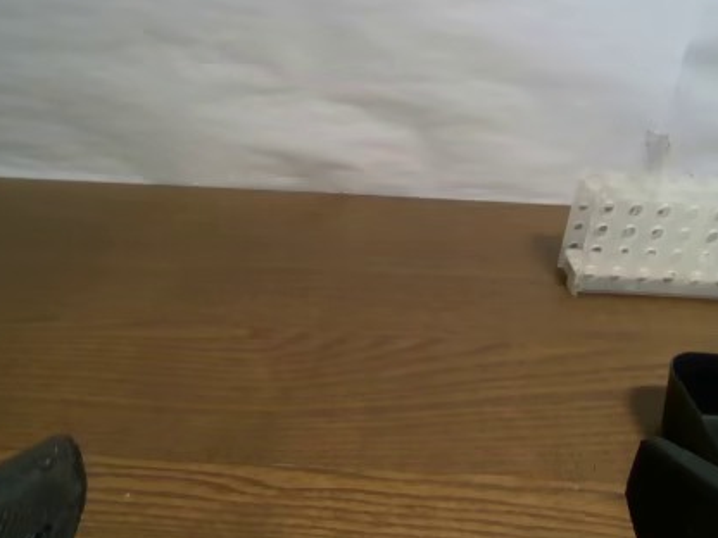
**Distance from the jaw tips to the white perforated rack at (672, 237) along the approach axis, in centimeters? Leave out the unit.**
35.1

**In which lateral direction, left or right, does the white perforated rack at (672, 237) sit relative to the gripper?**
right

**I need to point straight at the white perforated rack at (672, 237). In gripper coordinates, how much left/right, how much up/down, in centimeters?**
right: 23.2; down: 10.4

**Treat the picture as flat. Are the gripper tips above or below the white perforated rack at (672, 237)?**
below

